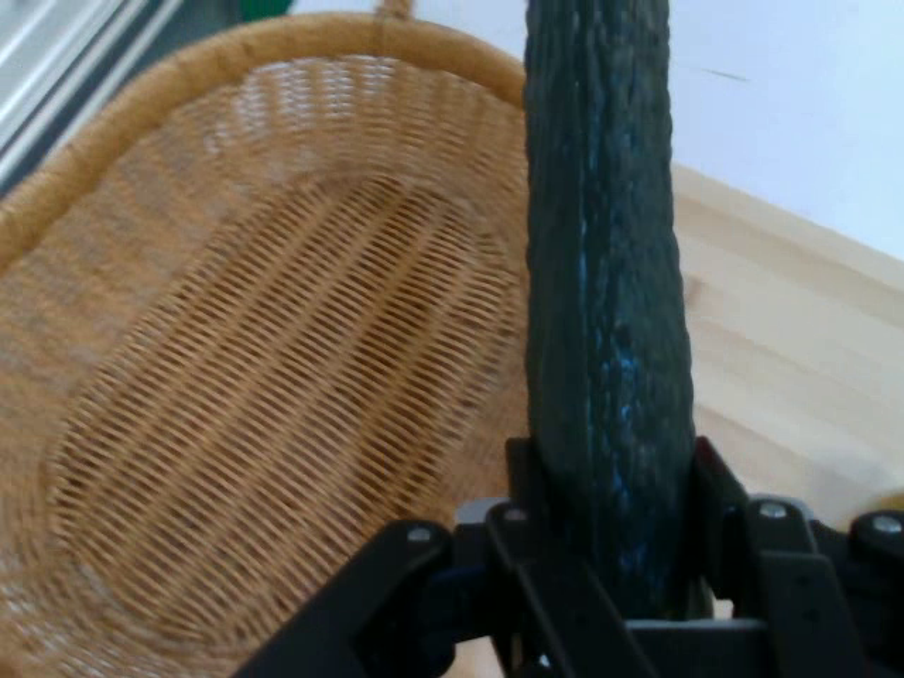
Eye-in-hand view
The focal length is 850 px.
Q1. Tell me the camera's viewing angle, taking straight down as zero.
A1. 33°.

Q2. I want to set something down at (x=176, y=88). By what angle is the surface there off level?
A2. 73°.

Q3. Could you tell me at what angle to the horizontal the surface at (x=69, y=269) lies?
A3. 56°.

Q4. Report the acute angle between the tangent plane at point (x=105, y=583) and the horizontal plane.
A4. 7°.

